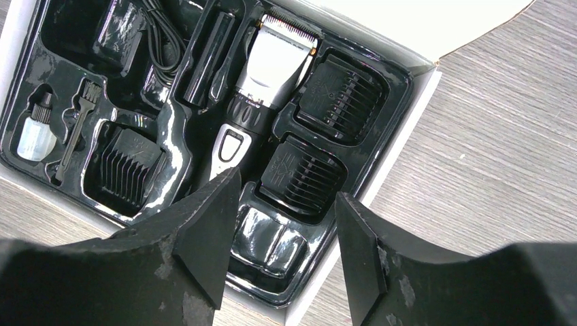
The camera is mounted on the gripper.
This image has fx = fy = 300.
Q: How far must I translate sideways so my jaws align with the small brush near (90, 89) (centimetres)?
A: 14.1 cm left
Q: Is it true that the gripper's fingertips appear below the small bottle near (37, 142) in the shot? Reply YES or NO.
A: YES
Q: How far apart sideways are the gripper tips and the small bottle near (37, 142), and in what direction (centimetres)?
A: 18.7 cm left
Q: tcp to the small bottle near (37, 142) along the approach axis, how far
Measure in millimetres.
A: 69 mm
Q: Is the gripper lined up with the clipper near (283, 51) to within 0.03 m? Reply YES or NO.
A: YES
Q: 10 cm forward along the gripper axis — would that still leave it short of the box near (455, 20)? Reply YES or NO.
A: NO
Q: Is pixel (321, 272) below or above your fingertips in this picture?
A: below
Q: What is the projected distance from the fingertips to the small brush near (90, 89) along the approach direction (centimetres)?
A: 9.2 cm
